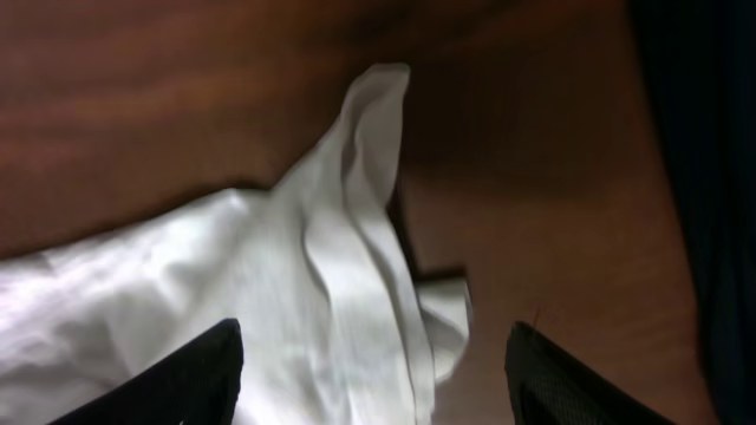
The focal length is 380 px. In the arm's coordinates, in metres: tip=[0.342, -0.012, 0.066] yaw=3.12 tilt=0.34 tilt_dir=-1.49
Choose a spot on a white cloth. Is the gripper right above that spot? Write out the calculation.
White cloth: pixel (279, 259)
Spot straight below the gripper: (381, 273)
Gap right in the picture ~ -0.046 m
Gap up in the picture ~ 0.006 m
Picture right, in the arm's axes = (cos(yaw), sin(yaw)) = (cos(3.12), sin(3.12)) = (-1.000, 0.022)
Picture up, in the arm's axes = (-sin(yaw), cos(yaw)) = (-0.022, -1.000)
Move = gap right * picture right + gap up * picture up = -0.046 * (-1.000, 0.022) + 0.006 * (-0.022, -1.000) = (0.046, -0.007) m
Goal = tip + move = (0.342, -0.012) + (0.046, -0.007) = (0.388, -0.019) m
Distance to move = sqrt(0.046**2 + (-0.007)**2) = 0.047 m
Lined up (within 0.02 m)? 0.047 >= 0.02, so no
